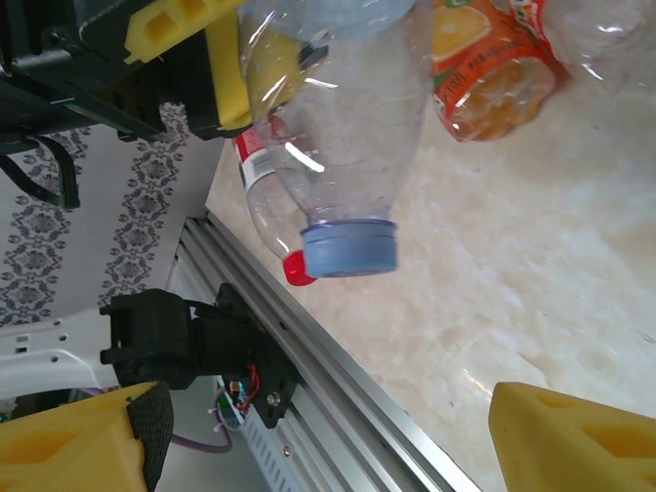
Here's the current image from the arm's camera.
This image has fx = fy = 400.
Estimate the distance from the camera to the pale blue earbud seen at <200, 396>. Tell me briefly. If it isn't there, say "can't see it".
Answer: can't see it
Out of the point at <637, 418> and the point at <542, 294>, which one is the farther away? Tell me briefly.
Answer: The point at <542, 294> is the more distant one.
Need depth of the aluminium rail seen at <338, 400> from the camera. Tell me briefly. If it isn't there, say "can't see it".
Answer: I'd estimate 13.7 inches.
Give a pixel on an orange-label bottle, and its distance along the optical axis in inches. If it isn't there, say "can't see it".
Answer: <487, 62>, 8.2 inches
Work out which of the point at <287, 213> and the point at <650, 235> is closer to the camera. Tell me briefly.
Answer: The point at <650, 235>, it seems.
